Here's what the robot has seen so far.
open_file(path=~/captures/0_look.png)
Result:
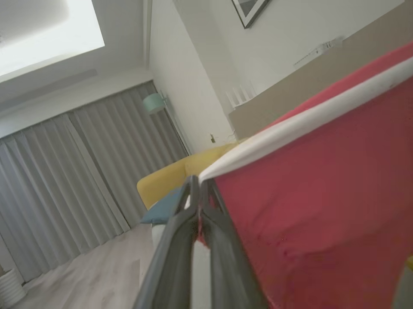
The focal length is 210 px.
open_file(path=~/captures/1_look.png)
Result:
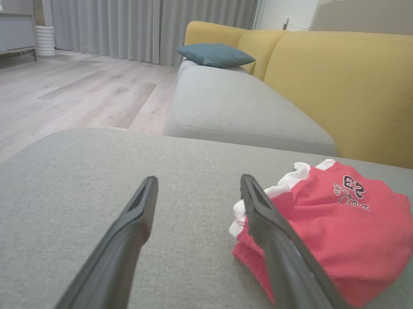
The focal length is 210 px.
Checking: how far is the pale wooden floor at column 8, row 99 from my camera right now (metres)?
~1.34 meters
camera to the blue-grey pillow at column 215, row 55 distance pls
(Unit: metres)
~1.59 meters
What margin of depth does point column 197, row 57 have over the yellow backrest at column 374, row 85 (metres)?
~0.98 meters
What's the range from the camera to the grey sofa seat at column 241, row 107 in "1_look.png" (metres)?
~0.73 meters
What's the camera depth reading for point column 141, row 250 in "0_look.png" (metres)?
~2.14 meters
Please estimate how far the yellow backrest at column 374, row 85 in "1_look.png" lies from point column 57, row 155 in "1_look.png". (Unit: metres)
~0.83 meters
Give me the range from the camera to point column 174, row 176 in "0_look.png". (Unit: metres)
~2.62 meters
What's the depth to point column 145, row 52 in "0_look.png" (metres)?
~3.06 meters
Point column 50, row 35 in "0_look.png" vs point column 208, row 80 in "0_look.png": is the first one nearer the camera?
nope
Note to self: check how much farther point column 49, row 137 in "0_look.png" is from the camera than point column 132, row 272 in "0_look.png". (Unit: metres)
~1.31 meters
